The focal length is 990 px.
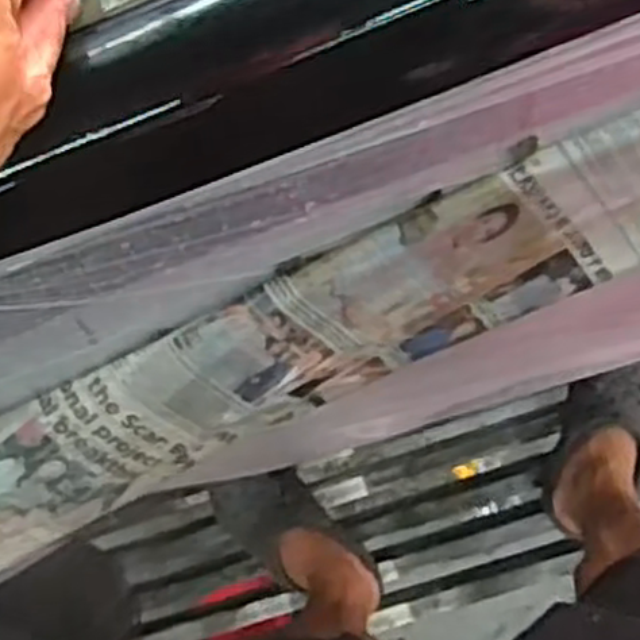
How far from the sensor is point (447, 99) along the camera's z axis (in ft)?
1.376

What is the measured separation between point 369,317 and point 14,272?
200 millimetres

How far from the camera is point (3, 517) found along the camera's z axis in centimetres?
56.6

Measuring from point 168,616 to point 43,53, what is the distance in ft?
3.674

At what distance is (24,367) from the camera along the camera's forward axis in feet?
1.682

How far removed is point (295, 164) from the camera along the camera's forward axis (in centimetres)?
42.6

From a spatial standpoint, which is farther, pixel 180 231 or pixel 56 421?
pixel 56 421

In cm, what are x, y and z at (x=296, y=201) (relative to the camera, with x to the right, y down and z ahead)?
(-1.1, -5.4, 44.7)

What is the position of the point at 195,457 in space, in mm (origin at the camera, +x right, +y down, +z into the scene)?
(-80, 84, 629)

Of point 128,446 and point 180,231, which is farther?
point 128,446

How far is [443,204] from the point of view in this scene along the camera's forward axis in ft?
1.635

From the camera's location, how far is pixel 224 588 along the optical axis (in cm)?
133.1

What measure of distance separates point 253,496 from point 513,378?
470 mm

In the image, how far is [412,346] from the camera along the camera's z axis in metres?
0.622

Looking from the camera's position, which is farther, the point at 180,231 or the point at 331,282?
the point at 331,282

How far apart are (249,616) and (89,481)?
33.09 inches

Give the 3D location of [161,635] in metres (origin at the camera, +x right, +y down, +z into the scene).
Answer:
(-0.220, 0.419, 1.382)

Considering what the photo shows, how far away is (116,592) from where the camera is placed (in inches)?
51.53

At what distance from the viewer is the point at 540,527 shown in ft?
4.460

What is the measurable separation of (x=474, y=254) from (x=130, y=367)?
19.1 centimetres

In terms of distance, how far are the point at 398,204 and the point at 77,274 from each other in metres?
0.162
